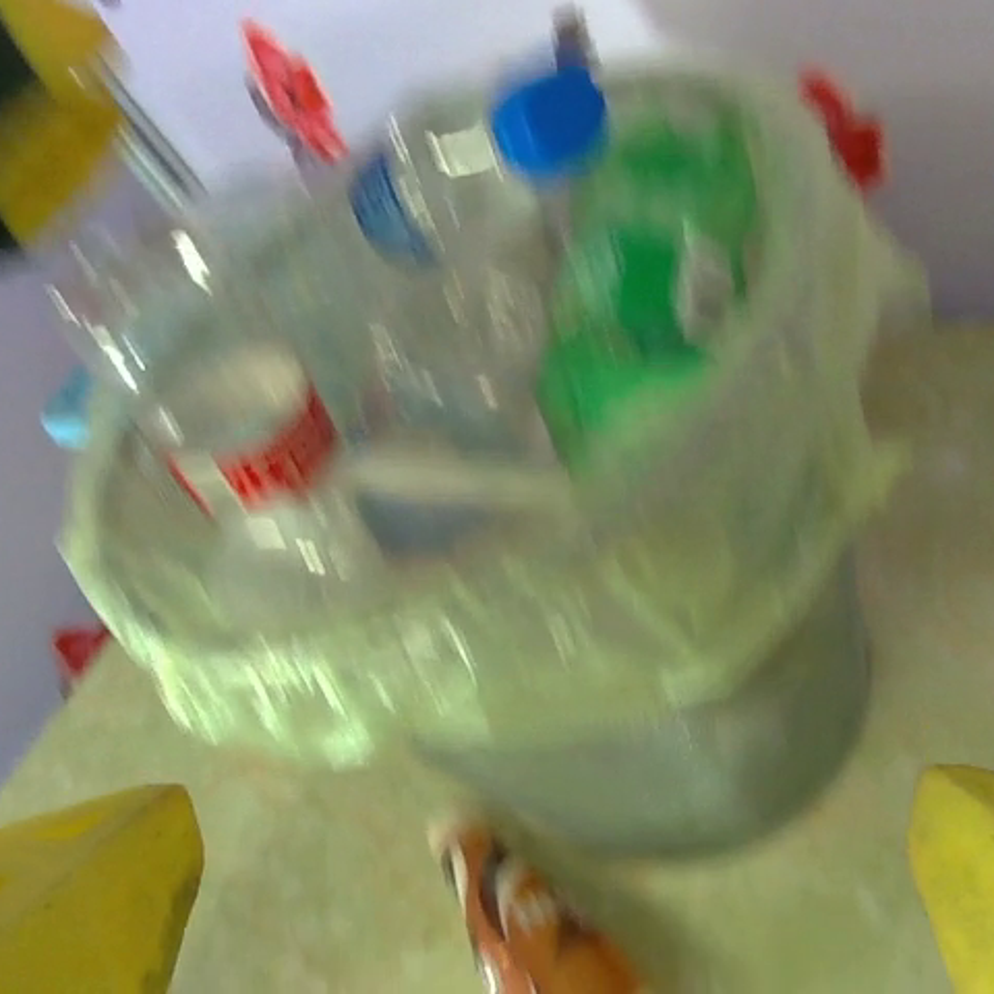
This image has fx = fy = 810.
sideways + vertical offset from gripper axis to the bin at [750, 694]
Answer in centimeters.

right: 7.7 centimeters / down: 12.0 centimeters

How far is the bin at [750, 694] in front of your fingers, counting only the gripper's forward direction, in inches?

about 6.8 inches

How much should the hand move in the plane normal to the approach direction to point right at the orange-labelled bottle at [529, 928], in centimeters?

left: 0.6 centimeters / down: 25.4 centimeters

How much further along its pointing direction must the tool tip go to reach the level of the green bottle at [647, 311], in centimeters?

about 15.4 centimeters

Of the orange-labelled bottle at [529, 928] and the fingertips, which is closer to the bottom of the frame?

the orange-labelled bottle at [529, 928]

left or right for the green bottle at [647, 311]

right

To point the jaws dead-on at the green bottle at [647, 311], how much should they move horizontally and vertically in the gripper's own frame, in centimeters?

right: 2.8 centimeters / up: 2.6 centimeters

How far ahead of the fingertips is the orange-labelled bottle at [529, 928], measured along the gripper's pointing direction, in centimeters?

about 17.6 centimeters

